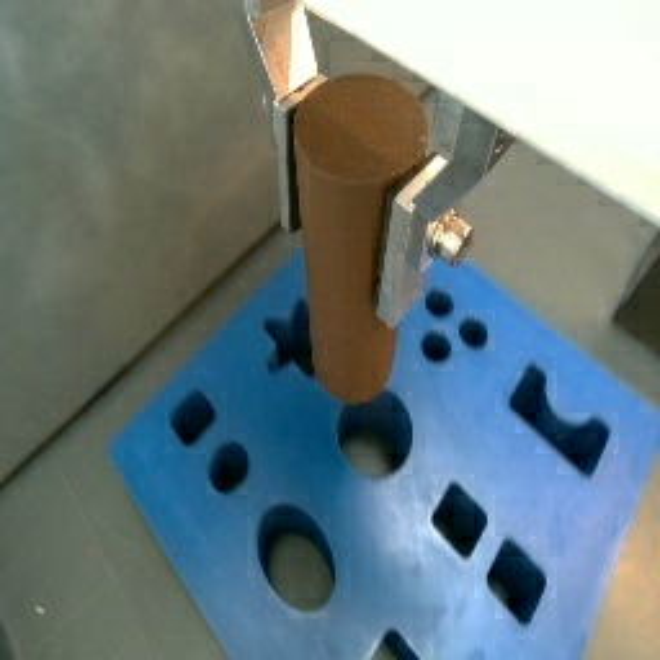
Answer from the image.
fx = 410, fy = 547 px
**What's the depth of point [212, 509] in this frame? Measure in millimetres.**
214 millimetres

**what is distance of point [488, 207] to the camera
Measure in millimetres.**
387 millimetres

**Please verify whether the lens is less than 440 millimetres from point [620, 279]. Return a boolean.**
true

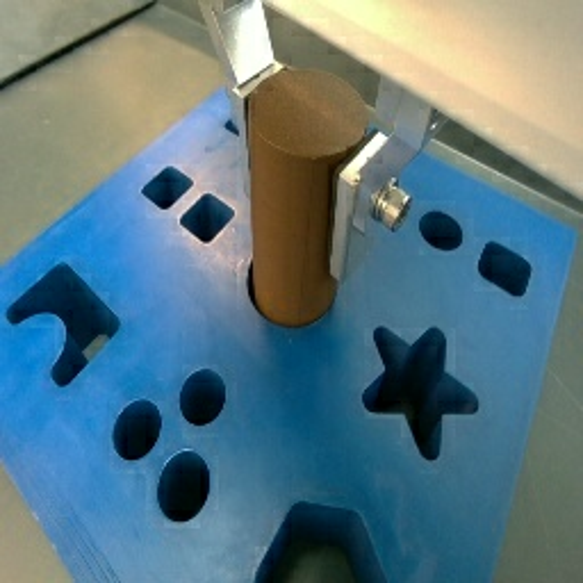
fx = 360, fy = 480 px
**What's the depth of point [301, 420] in this frame? Measure in millimetres.**
139 millimetres

**what is distance of point [388, 429] to the camera
Measure in millimetres.**
137 millimetres

**Please verify whether the lens is less than 700 millimetres from point [105, 85]. Return a boolean.**
true

